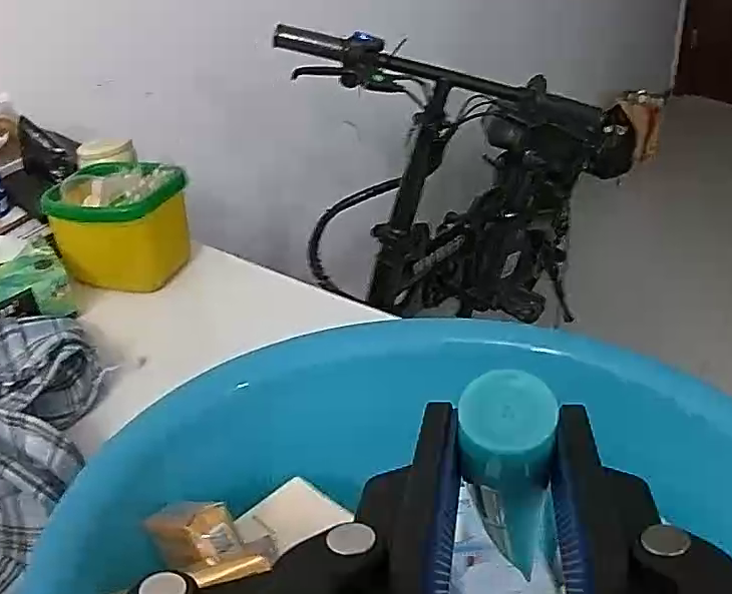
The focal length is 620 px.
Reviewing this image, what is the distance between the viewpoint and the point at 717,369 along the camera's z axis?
57.96 inches

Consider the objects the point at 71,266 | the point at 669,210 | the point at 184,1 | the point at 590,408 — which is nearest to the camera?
the point at 590,408

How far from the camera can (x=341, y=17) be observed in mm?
1127

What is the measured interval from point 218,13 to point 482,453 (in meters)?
0.98

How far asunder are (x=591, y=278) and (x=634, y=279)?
14.7cm

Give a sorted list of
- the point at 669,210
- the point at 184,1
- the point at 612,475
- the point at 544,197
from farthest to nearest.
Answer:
1. the point at 669,210
2. the point at 544,197
3. the point at 184,1
4. the point at 612,475

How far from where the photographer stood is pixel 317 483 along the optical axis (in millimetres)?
330

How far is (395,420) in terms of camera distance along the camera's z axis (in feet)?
1.10

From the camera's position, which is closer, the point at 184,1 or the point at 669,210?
the point at 184,1

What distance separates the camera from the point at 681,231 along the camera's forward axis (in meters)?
2.09

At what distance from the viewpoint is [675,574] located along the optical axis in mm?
65

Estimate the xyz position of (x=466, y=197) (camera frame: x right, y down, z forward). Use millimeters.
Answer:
(292, -290, 1774)

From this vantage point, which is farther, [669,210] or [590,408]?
[669,210]

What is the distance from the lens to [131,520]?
0.832 feet

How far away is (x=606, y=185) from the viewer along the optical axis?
95.63 inches

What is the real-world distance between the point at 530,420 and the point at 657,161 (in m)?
2.94

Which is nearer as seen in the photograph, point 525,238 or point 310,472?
point 310,472

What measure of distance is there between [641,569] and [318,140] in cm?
120.6

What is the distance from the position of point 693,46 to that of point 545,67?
82.03 inches

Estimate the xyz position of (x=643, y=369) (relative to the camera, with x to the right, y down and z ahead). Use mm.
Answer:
(142, 39, 296)

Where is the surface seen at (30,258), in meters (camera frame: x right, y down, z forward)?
(-0.309, -0.030, 0.503)

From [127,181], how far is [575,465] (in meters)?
0.50

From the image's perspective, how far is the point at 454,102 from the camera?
1.56 m
